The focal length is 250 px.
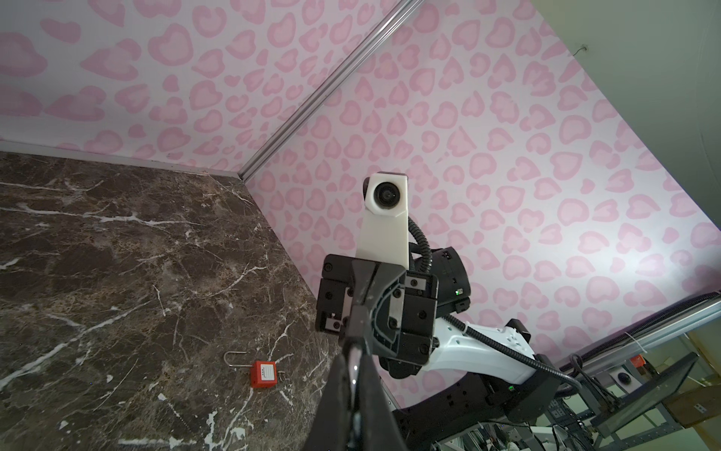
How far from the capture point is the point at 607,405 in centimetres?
53.8

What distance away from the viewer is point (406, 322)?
213mm

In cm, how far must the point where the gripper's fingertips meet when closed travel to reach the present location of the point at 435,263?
22.2

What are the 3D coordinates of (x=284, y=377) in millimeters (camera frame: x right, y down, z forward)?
(-142, 303, 539)

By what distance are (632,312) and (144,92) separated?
1.218 metres

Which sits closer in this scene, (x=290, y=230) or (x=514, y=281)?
(x=514, y=281)

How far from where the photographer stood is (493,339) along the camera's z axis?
0.353 m

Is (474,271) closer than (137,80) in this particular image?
No

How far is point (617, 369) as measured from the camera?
0.642 m

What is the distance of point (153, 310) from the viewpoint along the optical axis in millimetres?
407

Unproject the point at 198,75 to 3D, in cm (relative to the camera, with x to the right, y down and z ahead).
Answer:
(-30.6, -28.1, 50.8)

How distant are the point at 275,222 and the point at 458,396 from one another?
28.34 inches

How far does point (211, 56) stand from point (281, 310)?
21.39 inches

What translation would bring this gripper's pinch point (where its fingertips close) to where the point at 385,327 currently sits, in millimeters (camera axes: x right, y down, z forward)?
(27, 21, 96)

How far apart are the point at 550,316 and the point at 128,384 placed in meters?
0.936

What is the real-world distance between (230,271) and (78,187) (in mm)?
286

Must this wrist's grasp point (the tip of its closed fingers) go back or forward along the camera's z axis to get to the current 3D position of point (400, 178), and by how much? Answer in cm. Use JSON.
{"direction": "forward", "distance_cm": 11.8}

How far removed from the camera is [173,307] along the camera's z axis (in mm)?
435

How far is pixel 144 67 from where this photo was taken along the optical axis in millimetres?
435

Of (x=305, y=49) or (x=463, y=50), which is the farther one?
(x=463, y=50)

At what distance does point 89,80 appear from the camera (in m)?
0.399

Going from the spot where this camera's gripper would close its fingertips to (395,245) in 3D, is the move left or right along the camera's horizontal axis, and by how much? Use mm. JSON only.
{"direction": "right", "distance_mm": 40}

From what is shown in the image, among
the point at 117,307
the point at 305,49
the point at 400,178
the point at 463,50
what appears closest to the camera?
the point at 400,178

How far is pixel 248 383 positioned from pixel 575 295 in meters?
0.839

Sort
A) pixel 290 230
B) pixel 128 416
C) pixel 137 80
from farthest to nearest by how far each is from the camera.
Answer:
pixel 290 230 > pixel 137 80 > pixel 128 416

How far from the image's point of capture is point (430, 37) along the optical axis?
716mm

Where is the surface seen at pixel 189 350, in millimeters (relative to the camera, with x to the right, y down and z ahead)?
(-266, 194, 417)
